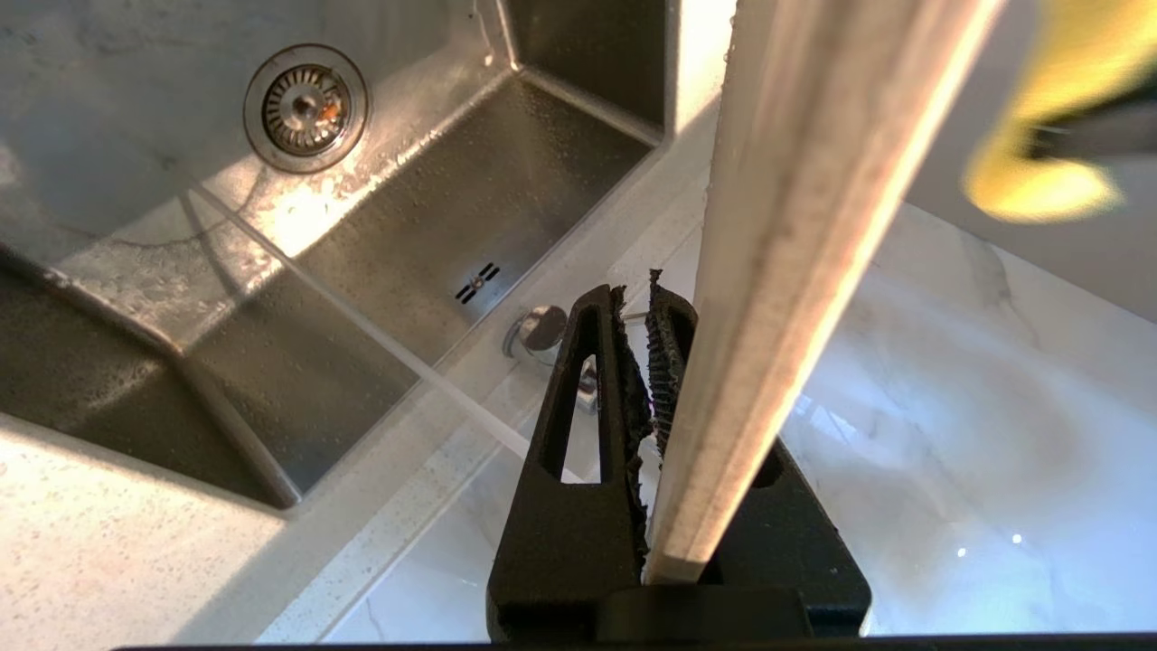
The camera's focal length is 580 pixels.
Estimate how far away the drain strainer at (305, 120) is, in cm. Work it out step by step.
Actual size: about 11.2 cm
Endpoints: (305, 45), (305, 173)
Apparent size = 173 - 45 = 128 px
Depth = focal length * actual size / apparent size = 580 * 11.2 / 128 = 50.8 cm
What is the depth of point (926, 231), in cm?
66.3
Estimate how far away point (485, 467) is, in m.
0.57
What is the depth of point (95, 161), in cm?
40.9
